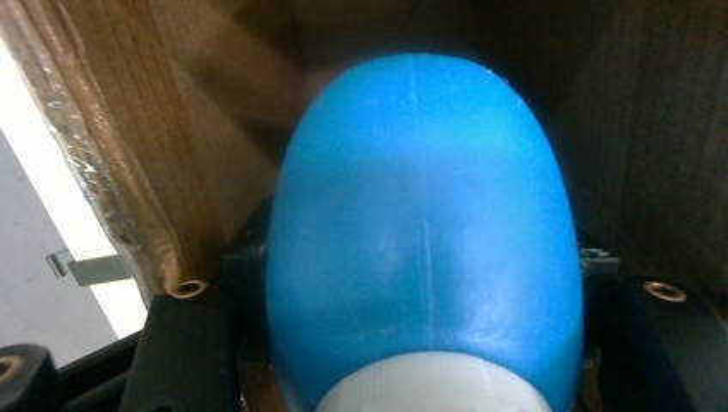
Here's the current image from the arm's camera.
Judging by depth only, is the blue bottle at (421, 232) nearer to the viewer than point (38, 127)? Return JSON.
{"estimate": true}
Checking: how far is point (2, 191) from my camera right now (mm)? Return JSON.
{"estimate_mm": 285}
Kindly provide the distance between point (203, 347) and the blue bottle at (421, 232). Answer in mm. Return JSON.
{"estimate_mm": 41}
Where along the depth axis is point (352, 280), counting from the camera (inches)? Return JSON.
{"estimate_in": 2.6}
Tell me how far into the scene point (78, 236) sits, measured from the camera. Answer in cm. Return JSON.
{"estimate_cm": 26.8}
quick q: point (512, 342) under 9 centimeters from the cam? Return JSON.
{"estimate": true}
